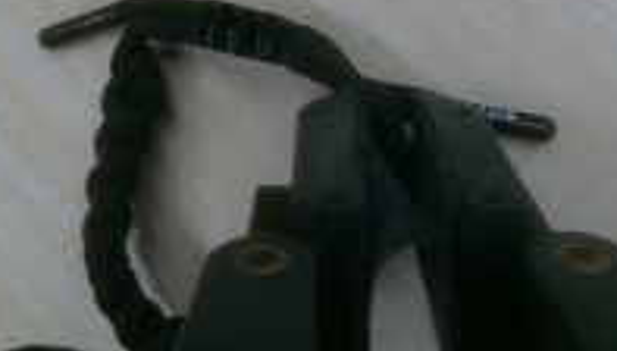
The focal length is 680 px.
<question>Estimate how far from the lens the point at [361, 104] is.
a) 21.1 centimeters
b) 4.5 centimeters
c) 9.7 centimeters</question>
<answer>c) 9.7 centimeters</answer>
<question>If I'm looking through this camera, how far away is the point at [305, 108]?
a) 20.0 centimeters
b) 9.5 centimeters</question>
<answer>b) 9.5 centimeters</answer>
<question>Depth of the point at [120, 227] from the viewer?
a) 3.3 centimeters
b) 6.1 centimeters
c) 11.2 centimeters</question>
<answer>c) 11.2 centimeters</answer>
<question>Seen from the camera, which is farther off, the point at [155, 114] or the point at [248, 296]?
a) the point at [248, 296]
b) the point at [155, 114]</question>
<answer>b) the point at [155, 114]</answer>
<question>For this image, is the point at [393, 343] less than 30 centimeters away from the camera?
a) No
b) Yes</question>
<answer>b) Yes</answer>
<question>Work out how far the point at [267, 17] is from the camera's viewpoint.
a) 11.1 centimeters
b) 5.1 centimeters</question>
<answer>a) 11.1 centimeters</answer>
